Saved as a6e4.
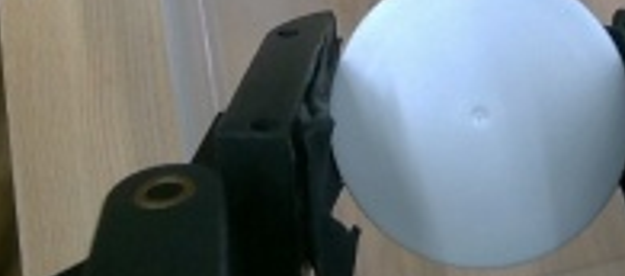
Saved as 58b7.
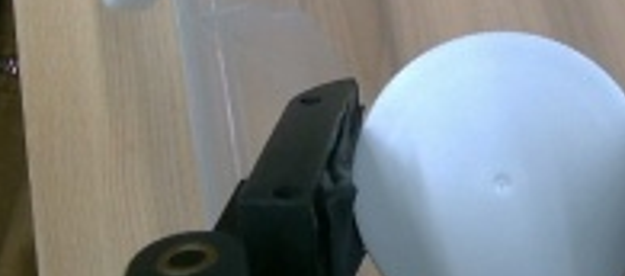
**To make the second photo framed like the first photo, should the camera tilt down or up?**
Down

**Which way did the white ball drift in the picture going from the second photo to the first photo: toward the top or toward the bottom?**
Toward the top

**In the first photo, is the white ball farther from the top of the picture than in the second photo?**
No

